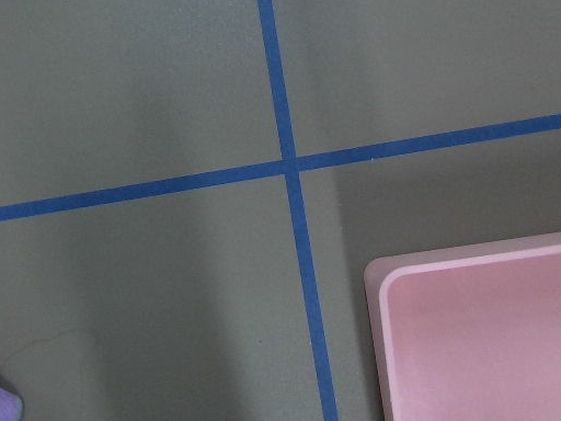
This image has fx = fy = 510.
Input: How far from the camera would you say the pink bin at (503, 352) is?
Output: 35.5 cm
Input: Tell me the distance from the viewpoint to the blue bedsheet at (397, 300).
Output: Not in frame
